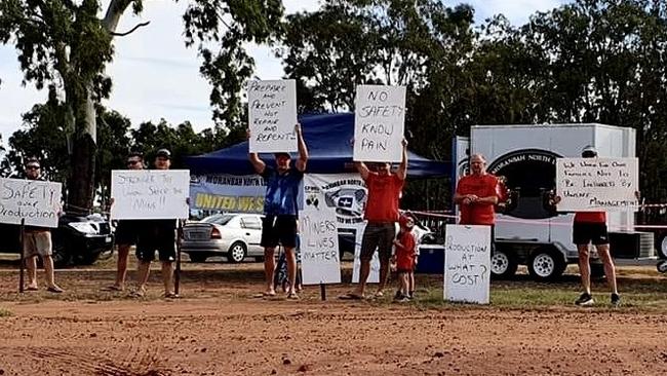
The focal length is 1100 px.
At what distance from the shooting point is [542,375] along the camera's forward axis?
7.50 metres

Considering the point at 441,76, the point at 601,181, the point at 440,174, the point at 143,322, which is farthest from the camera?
the point at 441,76

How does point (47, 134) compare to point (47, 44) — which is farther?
point (47, 134)

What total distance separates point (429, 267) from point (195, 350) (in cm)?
1028

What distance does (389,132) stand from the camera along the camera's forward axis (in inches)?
490

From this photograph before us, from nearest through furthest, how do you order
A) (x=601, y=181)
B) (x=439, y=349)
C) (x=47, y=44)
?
1. (x=439, y=349)
2. (x=601, y=181)
3. (x=47, y=44)

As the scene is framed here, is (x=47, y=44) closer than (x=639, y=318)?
No

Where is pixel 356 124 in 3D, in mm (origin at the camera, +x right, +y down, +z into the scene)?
(261, -715, 12453)

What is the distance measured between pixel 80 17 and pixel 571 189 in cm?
1457

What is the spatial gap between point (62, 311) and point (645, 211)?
19624mm

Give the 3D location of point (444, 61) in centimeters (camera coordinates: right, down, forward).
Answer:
(403, -458, 3978)

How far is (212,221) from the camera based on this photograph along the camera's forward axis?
26.6 m

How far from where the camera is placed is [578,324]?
10.2 m

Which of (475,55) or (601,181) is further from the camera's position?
(475,55)

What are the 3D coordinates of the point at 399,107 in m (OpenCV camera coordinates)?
(0.75, -0.91, 12.48)

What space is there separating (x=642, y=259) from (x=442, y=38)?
22.7 meters

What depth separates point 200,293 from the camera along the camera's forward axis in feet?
47.2

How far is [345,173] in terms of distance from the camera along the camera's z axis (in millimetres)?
17531

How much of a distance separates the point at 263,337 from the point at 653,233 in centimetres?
1141

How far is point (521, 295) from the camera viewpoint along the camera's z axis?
14.0 meters

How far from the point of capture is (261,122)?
506 inches

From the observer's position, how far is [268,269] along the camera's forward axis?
13.0 meters

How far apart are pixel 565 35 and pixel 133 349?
1371 inches
